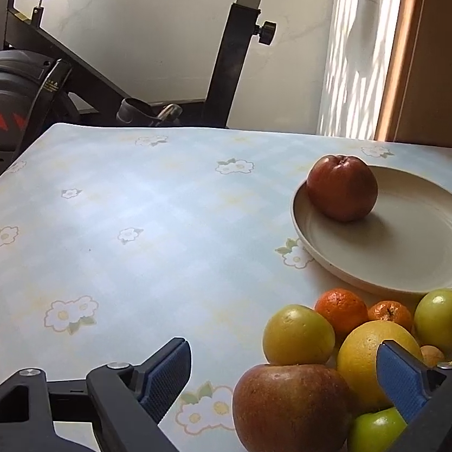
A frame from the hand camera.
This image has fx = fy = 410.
Query: From the large red apple at (x=342, y=185), how far is the green apple at (x=444, y=312)?
1) 2 cm
2) 4 cm
3) 7 cm
4) 16 cm
Result: 4
Query: Wider than 9.1 cm? I mean the large red apple at (x=342, y=185).
1) Yes
2) No
Result: 2
Query: How far into the scene is the green apple at (x=444, y=312), counting from the camera?
1) 6 cm
2) 16 cm
3) 27 cm
4) 10 cm
Result: 3
